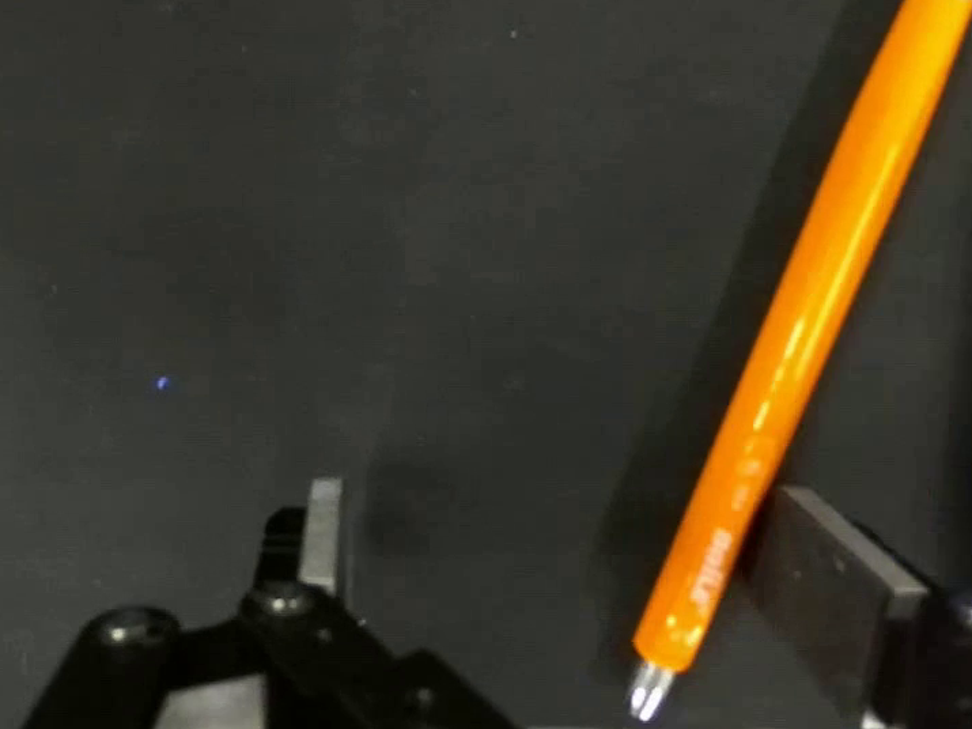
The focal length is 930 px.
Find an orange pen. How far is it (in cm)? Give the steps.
Position in the image: (906, 82)
Edges: (773, 303), (838, 331)
Size in pixels = sqrt((838 - 773)**2 + (331 - 303)**2) = 71 px
Actual size ~ 1.0 cm
Depth = focal length * actual size / size in pixels = 930 * 1.0 / 71 = 13.1 cm
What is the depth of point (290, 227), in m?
0.158
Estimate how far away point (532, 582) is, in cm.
17.2
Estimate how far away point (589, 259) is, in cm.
15.3
